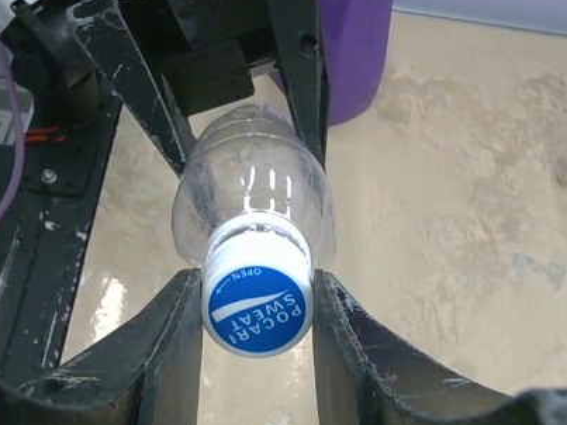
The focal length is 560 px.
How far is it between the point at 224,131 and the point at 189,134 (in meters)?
0.061

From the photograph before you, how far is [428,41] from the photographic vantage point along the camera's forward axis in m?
0.706

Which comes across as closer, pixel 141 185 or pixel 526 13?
pixel 141 185

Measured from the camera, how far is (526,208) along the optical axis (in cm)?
59.3

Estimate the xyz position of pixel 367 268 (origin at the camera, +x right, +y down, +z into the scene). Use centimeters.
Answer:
(8.0, 5.3, 53.1)

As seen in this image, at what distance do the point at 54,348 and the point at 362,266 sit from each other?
28.3 cm

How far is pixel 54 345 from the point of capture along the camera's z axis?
0.450m

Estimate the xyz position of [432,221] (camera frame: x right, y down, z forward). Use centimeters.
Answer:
(15.1, 0.9, 56.8)

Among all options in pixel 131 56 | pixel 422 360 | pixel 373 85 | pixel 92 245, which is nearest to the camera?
pixel 422 360

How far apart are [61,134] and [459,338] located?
1.402 ft

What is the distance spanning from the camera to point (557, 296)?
54.6 centimetres

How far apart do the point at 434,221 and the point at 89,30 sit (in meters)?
0.432

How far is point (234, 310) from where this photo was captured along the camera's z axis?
0.440ft

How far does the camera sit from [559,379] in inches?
19.76

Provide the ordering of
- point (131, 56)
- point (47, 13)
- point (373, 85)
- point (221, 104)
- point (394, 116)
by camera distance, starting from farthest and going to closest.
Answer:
point (394, 116) → point (373, 85) → point (47, 13) → point (221, 104) → point (131, 56)

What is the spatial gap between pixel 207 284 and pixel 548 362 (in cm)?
47.1

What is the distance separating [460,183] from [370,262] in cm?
14.6

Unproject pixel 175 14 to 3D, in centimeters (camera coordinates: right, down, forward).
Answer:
(-4.5, -8.2, 22.9)

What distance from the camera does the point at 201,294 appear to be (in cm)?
13.5

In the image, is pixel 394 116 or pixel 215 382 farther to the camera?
pixel 394 116

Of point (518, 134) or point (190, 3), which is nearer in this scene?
point (190, 3)

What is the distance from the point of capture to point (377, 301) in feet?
1.689

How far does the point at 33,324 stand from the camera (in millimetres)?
455
